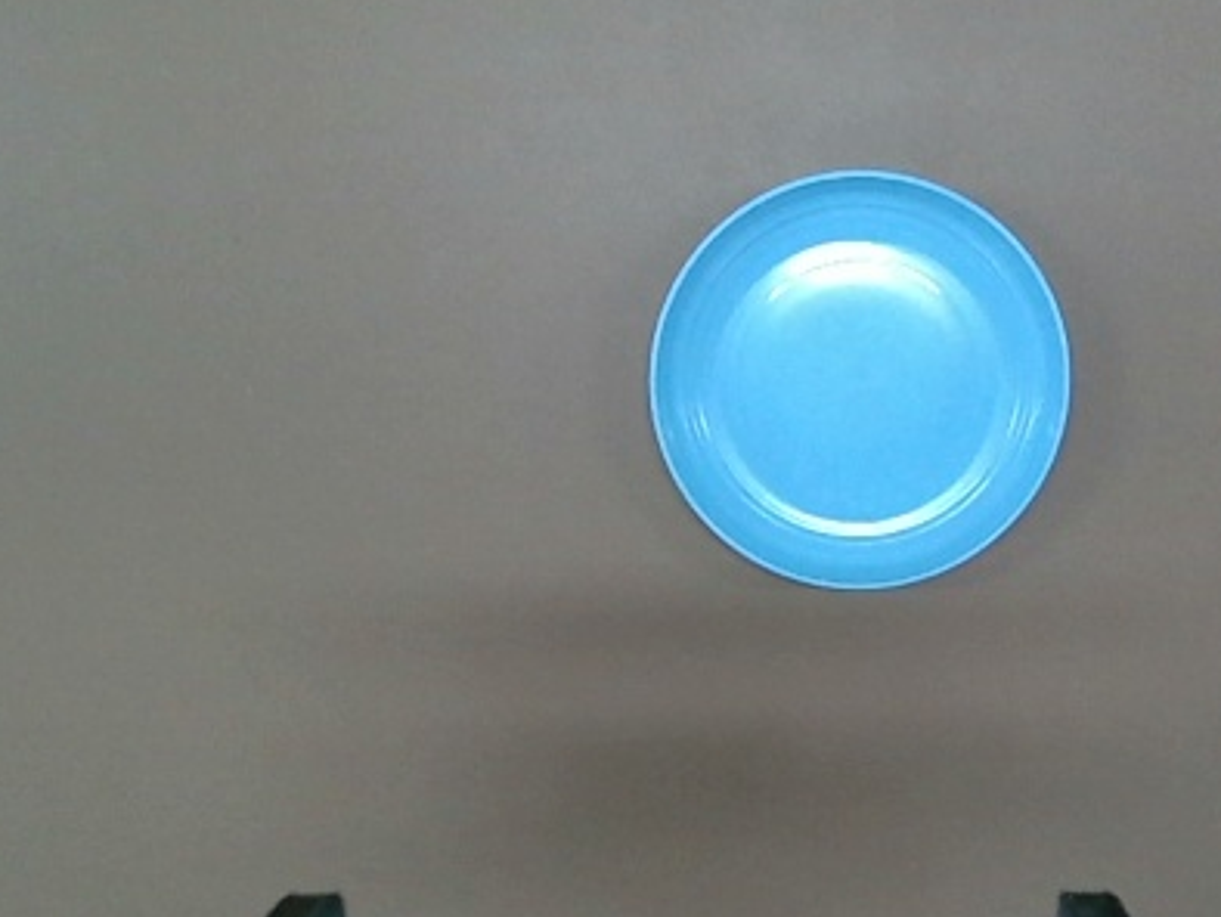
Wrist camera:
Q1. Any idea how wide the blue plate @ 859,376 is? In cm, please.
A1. 19.8cm.

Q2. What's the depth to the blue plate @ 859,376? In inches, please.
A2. 23.0in.

